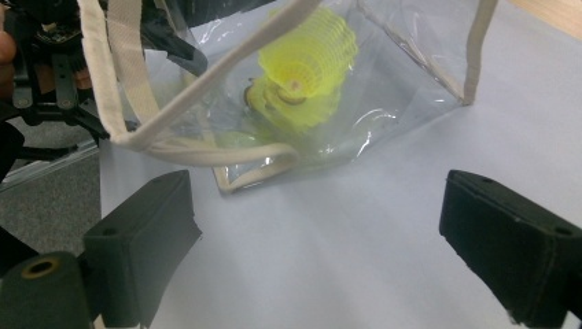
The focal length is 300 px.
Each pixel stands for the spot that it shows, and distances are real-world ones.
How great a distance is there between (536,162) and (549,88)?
93mm

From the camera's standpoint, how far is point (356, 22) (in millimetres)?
374

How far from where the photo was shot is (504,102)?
277 millimetres

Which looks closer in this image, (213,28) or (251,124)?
(251,124)

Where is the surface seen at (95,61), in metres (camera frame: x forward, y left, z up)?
(0.146, 0.096, 0.051)

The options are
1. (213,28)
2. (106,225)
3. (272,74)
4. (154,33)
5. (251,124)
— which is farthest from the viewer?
(213,28)

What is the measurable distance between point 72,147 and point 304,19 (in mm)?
1487

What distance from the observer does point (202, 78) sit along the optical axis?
11.7cm

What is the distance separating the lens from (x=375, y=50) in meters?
0.340

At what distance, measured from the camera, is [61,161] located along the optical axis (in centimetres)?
123.9

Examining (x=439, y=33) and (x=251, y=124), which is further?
(x=439, y=33)

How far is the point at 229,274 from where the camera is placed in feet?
0.721

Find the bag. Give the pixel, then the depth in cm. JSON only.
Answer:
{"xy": [383, 103], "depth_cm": 29.4}

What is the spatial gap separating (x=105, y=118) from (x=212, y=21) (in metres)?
0.338

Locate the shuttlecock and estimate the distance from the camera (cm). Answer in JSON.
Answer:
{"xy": [306, 65], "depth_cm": 22.0}

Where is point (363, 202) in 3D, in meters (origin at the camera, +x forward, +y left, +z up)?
(0.239, -0.058, -0.031)

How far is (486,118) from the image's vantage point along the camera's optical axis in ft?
0.885

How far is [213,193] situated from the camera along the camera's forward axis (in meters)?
0.261

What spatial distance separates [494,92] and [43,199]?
1.474 m
